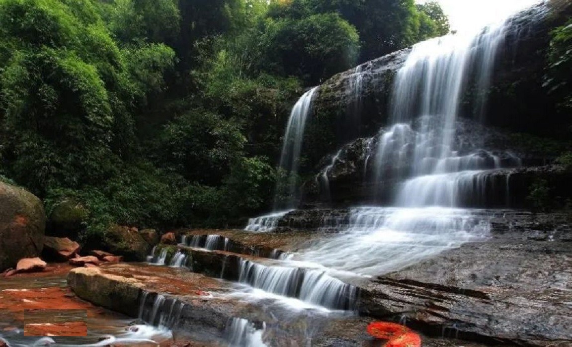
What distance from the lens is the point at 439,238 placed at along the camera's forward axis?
722 centimetres

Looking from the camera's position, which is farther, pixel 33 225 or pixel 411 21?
pixel 411 21

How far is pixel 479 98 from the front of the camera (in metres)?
11.6

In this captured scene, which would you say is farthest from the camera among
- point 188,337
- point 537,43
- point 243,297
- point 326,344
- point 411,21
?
point 411,21

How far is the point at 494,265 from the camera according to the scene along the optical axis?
17.4 ft

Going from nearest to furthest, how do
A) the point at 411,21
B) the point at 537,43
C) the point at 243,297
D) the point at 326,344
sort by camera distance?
1. the point at 326,344
2. the point at 243,297
3. the point at 537,43
4. the point at 411,21

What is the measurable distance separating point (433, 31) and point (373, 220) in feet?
61.8

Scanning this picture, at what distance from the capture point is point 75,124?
1092cm

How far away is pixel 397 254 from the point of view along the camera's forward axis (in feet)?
21.2

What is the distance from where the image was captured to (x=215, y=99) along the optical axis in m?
16.0

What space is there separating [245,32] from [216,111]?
6.97 meters

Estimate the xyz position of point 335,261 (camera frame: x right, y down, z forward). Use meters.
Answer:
(0.88, 1.57, 6.52)

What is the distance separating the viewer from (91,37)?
40.8 ft

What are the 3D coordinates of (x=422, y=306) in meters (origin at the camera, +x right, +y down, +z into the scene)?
(1.61, 1.58, 4.32)

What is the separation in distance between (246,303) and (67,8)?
12539 mm

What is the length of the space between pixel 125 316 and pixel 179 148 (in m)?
9.84

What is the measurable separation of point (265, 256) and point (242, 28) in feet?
53.2

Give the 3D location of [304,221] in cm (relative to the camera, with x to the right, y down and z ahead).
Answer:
(51, 133, 1012)

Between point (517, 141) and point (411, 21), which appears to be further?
point (411, 21)

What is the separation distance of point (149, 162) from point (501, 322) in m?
13.1

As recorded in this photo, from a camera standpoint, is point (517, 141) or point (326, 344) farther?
point (517, 141)

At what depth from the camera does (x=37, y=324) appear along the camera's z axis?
4820 mm

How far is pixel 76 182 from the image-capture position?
35.2 ft
